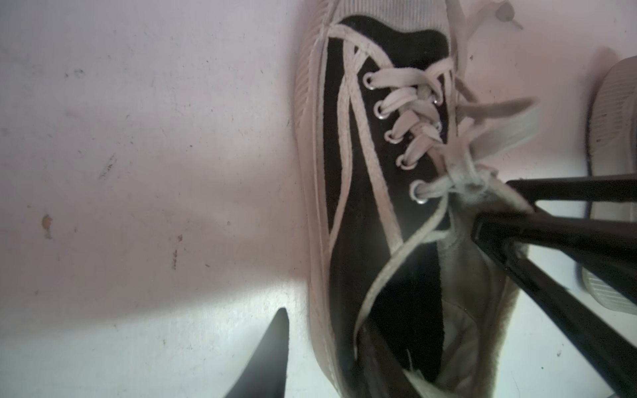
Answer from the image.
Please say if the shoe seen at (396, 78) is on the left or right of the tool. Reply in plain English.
The shoe seen at (396, 78) lies to the gripper's right.
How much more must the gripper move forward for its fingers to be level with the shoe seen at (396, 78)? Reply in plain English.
The shoe seen at (396, 78) lies ahead of the gripper tips, along the gripper axis, by 5.9 cm.
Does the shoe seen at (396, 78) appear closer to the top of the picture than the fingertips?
Yes.
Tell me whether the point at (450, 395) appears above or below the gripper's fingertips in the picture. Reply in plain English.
In the picture, the point at (450, 395) is below the gripper's fingertips.
